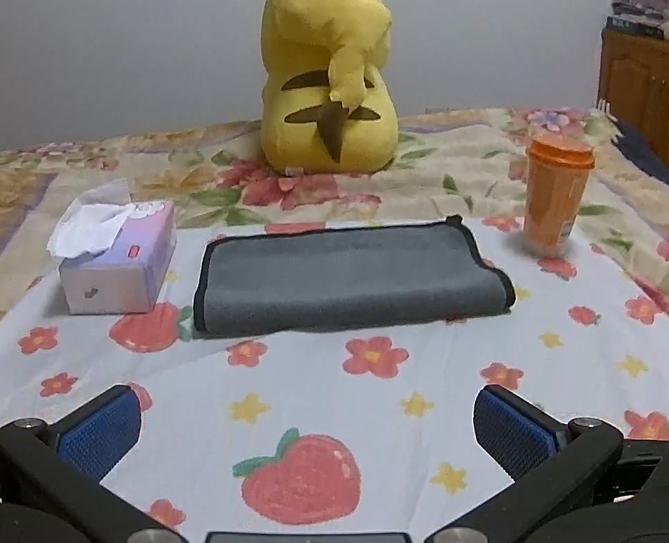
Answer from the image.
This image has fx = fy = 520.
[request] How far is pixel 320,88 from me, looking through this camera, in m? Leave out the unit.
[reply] 0.789
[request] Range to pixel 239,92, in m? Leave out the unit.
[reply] 1.734
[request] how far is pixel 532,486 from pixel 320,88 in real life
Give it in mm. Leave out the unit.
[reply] 787
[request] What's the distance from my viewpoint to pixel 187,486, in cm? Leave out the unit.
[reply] 30.7
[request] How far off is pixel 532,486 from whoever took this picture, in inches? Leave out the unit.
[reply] 2.9
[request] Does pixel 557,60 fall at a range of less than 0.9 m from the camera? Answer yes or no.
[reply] no
